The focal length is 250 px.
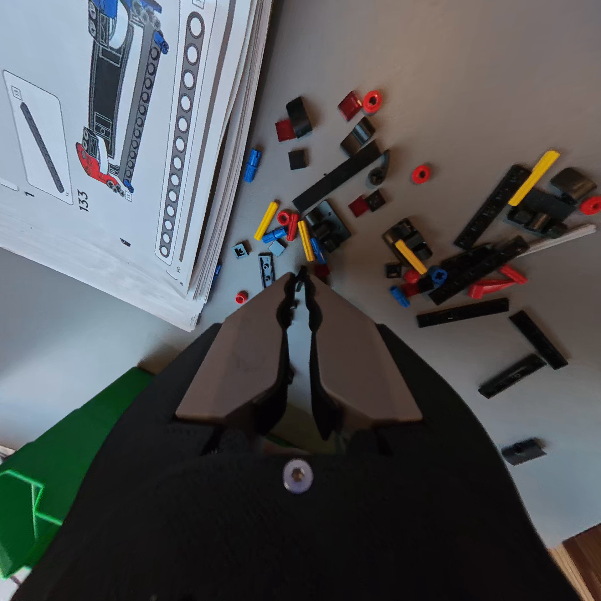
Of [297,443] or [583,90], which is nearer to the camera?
[583,90]

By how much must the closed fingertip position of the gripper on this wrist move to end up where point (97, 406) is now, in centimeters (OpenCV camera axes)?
(-14.3, 9.0, 2.6)

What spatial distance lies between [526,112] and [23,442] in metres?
0.562

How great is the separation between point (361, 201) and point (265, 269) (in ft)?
0.220

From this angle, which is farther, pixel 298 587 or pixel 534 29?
pixel 534 29

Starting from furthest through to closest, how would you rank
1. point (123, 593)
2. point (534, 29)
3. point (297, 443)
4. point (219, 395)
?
point (297, 443) → point (534, 29) → point (219, 395) → point (123, 593)

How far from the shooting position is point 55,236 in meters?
0.165

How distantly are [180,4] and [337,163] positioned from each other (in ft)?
0.264

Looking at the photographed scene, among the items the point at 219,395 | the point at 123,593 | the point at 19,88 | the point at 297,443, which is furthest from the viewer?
the point at 297,443

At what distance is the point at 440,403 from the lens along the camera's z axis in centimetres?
6.8

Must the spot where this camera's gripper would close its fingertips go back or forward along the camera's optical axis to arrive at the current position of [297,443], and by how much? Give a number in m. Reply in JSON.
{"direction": "forward", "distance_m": 0.081}

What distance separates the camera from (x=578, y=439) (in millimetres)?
179

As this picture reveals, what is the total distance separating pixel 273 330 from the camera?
0.092 metres

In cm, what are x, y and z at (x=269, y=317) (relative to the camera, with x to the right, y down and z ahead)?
(-1.2, 0.7, 9.9)

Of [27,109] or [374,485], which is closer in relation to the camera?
[374,485]

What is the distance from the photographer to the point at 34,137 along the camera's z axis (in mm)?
134

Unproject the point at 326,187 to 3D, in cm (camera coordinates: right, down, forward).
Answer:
(1.3, -5.7, 12.8)

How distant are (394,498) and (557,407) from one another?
0.201 metres

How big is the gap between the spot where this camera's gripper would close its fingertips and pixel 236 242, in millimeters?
44

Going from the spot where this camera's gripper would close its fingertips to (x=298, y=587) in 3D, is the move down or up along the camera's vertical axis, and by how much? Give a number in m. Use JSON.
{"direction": "down", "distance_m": 0.058}

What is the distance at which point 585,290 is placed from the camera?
0.134 m

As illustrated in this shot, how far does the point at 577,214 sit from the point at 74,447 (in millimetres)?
299

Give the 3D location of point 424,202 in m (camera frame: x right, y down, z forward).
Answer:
(0.063, -0.049, 0.127)

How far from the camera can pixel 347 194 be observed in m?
0.131

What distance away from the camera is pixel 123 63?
0.347 ft

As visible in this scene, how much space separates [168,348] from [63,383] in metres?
0.143

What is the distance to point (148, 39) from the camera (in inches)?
3.91
